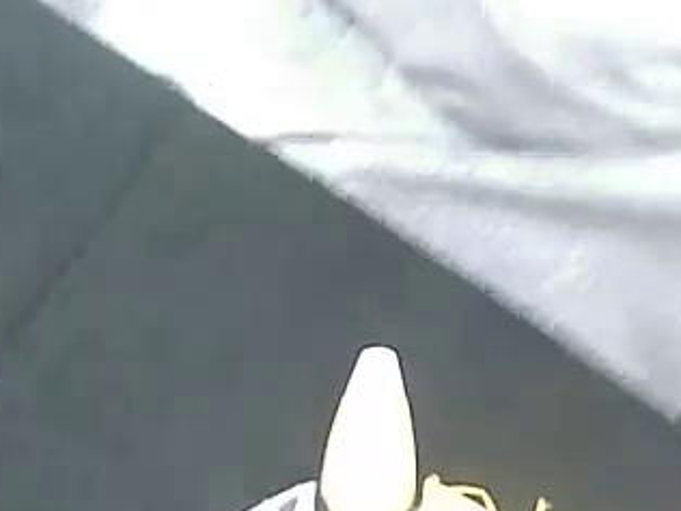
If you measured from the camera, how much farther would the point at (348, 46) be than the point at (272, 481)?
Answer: The point at (348, 46) is farther by 5.4 in.
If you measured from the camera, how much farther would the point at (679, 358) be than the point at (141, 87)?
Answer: The point at (679, 358) is farther by 3.2 in.
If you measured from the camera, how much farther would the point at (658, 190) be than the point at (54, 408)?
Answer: The point at (658, 190) is farther by 2.7 in.
